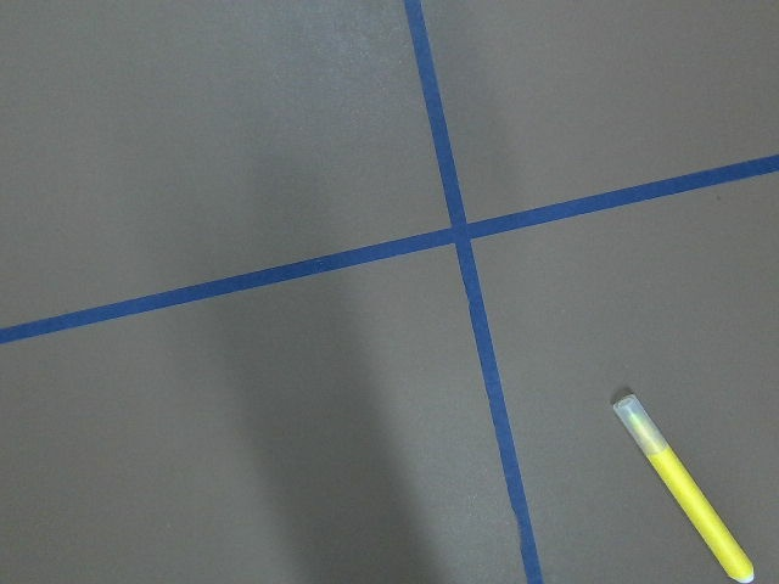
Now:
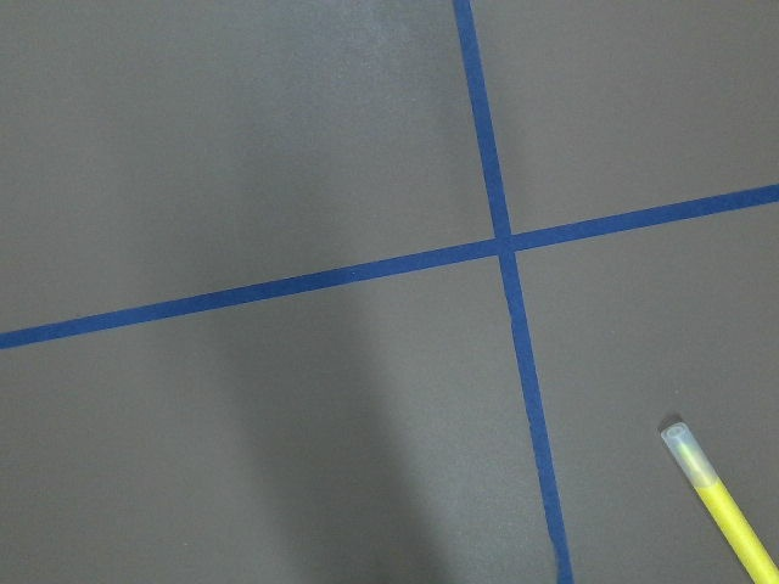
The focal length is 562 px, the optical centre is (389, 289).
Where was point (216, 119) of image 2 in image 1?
[192, 125]
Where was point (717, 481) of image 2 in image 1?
[666, 447]
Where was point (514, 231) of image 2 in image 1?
[469, 220]
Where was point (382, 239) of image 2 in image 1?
[348, 230]
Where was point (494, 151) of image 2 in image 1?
[448, 147]
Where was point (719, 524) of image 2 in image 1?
[672, 492]
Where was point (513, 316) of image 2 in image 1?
[470, 300]
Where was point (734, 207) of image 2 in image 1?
[672, 192]
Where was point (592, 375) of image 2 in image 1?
[546, 353]
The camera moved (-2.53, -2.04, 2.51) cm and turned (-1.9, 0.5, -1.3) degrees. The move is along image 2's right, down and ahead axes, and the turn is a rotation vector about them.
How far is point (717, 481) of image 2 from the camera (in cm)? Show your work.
Match in image 1: (666, 447)
Lens distortion: small
Without the rotation = (666, 447) rotated by (1.9, -0.5, 1.3) degrees = (654, 433)
Shift in x = 654 - 717 = -63 px
Pixels from centre = 654 - 389 = 265 px
Depth = (focal length * move right - pixels from centre * move ahead) / shift = (562 * (-2.53) - 265 * 2.51) / (-63) = (-1421.86 - 665.15) / (-63) = -2087.01 / (-63) = 33.1 cm
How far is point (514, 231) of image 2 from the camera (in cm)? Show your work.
Match in image 1: (469, 220)
Lens distortion: small
Without the rotation = (469, 220) rotated by (1.9, -0.5, 1.3) degrees = (466, 203)
Shift in x = 466 - 514 = -48 px
Pixels from centre = 466 - 389 = 77 px
Depth = (focal length * move right - pixels from centre * move ahead) / shift = (562 * (-2.53) - 77 * 2.51) / (-48) = (-1421.86 - 193.27) / (-48) = -1615.13 / (-48) = 33.6 cm
